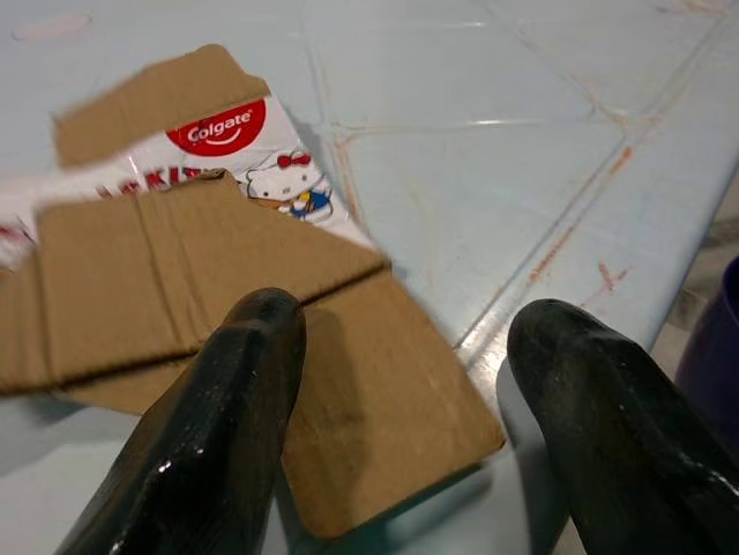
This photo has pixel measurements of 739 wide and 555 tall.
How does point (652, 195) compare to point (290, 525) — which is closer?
point (290, 525)

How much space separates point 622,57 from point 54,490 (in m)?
0.249

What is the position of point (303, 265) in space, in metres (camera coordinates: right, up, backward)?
(-0.018, 0.003, -0.126)

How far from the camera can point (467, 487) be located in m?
0.089

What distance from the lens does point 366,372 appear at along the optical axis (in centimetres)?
10.4

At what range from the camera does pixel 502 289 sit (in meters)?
0.119

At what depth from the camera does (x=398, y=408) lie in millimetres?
98

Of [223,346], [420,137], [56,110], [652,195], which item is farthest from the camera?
[56,110]

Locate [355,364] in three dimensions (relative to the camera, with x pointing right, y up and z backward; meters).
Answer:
(-0.003, -0.019, -0.106)

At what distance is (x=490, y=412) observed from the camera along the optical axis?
9.6cm

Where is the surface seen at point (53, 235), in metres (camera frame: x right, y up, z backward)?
(-0.088, 0.012, -0.130)

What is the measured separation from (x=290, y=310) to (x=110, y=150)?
10.4cm

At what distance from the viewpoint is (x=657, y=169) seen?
15.0cm

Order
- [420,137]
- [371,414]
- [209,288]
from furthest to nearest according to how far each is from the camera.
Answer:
[420,137], [209,288], [371,414]

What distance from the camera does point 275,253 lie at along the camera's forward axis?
0.129 meters

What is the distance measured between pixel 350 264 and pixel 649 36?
19.8cm

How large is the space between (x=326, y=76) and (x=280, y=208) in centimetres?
10.2

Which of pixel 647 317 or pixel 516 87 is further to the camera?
pixel 516 87

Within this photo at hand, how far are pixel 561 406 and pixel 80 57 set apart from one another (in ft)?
0.928

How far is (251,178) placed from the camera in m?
0.143

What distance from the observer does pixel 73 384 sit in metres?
0.104

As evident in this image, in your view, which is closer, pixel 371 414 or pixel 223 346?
pixel 223 346

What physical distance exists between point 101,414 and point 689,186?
17.4cm
